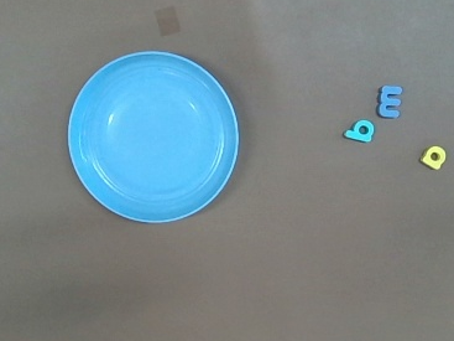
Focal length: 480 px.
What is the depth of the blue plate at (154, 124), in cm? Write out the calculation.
Actual span ≈ 19.6 cm
Opposite edges: (68, 137), (238, 137)
Apparent span = 238 − 68 = 170 px
Depth = focal length × actual span ÷ apparent span = 480 × 19.6 ÷ 170 = 55.3 cm
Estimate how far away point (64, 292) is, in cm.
60.9
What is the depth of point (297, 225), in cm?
59.5
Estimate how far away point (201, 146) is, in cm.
57.4
